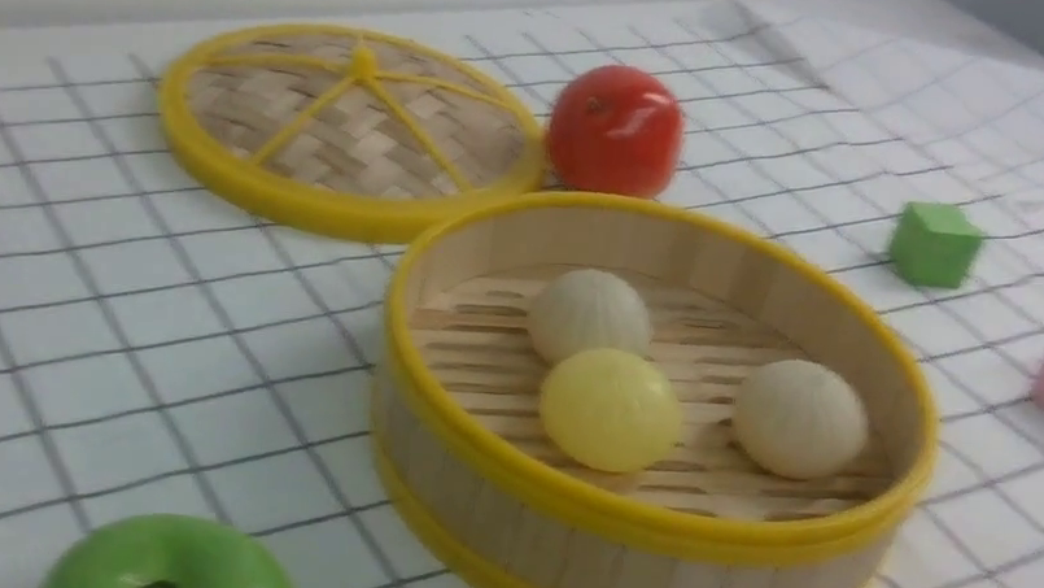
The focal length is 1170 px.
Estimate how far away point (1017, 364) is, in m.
0.61
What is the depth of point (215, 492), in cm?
45.4
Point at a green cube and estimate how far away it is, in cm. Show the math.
Position in the image: (938, 239)
Endpoints: (921, 286), (949, 205)
Size in pixels = √((949 - 921)² + (286 - 205)²) = 86 px
True size ≈ 4.8 cm
Depth = focal length × true size / size in pixels = 1170 × 4.8 / 86 = 65.3 cm
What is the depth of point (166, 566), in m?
0.34
